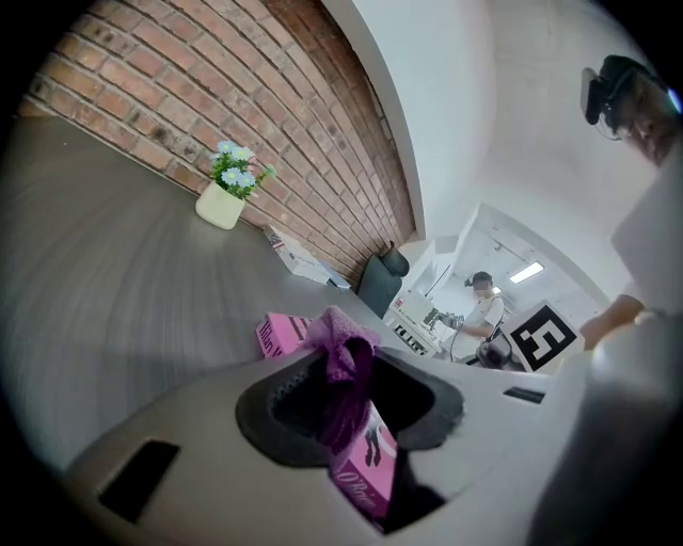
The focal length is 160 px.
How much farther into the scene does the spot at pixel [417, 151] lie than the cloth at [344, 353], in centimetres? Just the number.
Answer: 51.6
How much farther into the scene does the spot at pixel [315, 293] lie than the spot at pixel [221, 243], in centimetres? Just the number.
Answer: 14.4
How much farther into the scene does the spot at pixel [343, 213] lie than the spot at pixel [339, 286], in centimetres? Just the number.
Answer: 9.8
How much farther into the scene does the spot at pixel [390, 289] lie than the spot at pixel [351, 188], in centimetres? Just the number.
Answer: 52.3
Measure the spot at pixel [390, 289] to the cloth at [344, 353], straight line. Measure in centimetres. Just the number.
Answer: 118.4
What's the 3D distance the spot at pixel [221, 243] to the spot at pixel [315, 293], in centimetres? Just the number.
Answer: 24.2
